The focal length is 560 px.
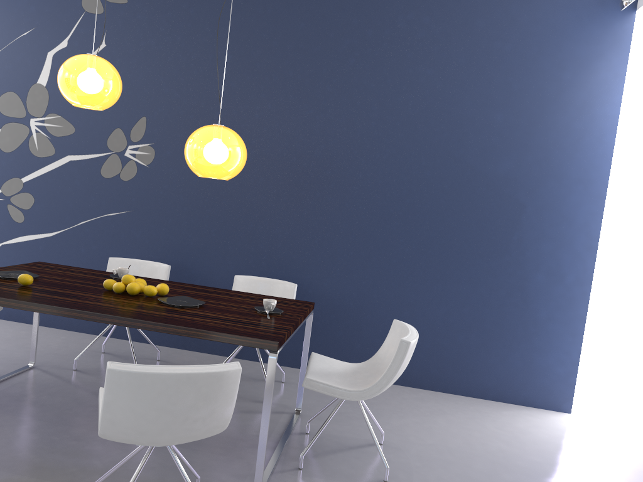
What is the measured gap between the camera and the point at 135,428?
210 centimetres

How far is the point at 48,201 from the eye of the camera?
506cm

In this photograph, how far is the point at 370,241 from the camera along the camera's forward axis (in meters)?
4.67

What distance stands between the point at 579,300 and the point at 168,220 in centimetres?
350

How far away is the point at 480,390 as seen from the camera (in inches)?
181

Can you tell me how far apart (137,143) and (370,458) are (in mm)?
3292

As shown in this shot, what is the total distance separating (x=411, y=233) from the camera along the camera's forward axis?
15.1 feet

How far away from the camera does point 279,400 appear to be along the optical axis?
4042mm

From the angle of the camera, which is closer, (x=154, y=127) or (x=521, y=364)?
(x=521, y=364)

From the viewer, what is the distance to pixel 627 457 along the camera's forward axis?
3782 millimetres

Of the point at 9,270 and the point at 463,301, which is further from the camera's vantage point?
the point at 463,301

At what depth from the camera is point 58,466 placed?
279 cm

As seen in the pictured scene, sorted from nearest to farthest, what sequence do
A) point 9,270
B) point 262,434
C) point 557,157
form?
1. point 262,434
2. point 9,270
3. point 557,157

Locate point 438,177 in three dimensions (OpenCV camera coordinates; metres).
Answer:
(0.96, -0.52, 4.55)

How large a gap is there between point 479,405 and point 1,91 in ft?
16.4

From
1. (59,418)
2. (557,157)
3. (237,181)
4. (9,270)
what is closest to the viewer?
(59,418)

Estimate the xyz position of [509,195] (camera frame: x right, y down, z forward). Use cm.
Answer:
(151, -37, 448)

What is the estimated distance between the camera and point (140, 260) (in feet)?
15.0

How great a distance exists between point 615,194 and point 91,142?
4.53 meters

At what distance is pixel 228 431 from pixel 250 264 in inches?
67.1

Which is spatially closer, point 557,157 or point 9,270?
point 9,270

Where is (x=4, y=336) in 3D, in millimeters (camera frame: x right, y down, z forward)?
(-2682, 811, 4714)

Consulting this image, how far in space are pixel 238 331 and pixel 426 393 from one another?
2.36 metres
